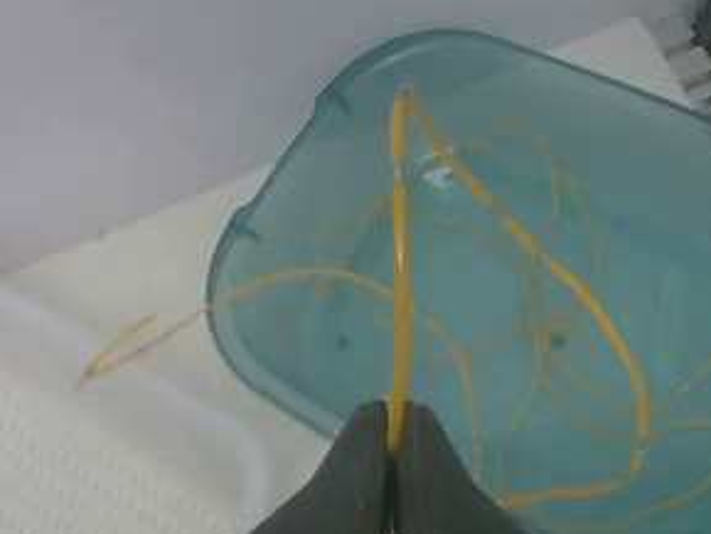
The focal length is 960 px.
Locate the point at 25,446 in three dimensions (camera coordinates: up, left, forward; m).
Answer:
(-0.118, 0.217, 0.631)

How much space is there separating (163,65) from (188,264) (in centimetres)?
15.1

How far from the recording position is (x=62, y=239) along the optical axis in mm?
690

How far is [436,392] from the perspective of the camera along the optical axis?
574 mm

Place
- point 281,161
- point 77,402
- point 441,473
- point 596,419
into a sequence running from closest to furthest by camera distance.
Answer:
point 441,473 → point 596,419 → point 281,161 → point 77,402

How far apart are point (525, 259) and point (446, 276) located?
0.051m

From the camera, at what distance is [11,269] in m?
0.698

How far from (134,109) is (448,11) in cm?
20.6

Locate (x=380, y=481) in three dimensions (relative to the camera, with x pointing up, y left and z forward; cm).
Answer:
(-2.5, -0.3, 11.2)

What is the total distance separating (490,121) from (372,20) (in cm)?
10.2

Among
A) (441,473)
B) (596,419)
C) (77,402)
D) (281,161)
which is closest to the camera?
(441,473)

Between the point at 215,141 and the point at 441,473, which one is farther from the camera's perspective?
the point at 215,141

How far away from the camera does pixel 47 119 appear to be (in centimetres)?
58.4

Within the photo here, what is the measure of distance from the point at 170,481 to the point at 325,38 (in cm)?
29.2

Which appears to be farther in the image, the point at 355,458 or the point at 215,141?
the point at 215,141

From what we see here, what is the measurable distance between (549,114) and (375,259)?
0.146 meters

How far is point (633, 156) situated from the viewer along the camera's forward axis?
1.959 feet

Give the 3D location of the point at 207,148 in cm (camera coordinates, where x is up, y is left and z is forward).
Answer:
(8.0, 9.9, 65.2)

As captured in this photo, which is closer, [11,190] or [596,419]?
[596,419]

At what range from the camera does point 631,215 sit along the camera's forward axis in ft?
1.961

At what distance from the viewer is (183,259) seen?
0.672 m

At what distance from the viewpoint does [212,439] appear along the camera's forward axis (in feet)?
1.668

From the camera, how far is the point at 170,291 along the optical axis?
66.3 centimetres
